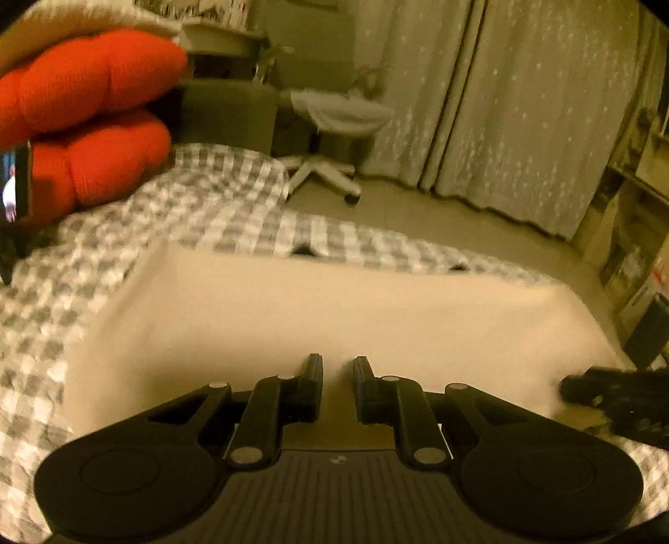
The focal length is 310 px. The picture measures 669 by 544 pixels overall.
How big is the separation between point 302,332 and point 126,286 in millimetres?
113

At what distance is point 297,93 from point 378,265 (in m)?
1.06

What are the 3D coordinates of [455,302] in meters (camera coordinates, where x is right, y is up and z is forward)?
(0.095, -0.010, 0.238)

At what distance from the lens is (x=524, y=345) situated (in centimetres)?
21.4

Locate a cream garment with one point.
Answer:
[313,301]

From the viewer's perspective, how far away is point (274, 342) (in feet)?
0.58

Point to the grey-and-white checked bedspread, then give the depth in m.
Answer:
[201,209], 0.336 m

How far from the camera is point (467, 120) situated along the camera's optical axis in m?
1.45

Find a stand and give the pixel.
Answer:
[7,256]

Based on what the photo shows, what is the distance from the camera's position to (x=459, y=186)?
1714 mm

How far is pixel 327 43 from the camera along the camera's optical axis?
1.21 meters

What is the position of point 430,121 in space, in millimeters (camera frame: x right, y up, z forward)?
(521, 950, 1520)

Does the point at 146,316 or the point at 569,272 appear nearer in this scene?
the point at 146,316

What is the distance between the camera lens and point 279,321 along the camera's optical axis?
0.19m

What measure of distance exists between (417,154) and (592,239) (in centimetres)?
139.3

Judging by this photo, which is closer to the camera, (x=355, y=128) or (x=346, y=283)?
(x=346, y=283)

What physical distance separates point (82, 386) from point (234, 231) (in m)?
0.21

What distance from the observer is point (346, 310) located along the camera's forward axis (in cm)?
21.1

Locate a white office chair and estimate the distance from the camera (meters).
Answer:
[334,116], 1.083 meters

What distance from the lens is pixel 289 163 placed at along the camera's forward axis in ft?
4.72

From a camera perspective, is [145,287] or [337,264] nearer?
[145,287]
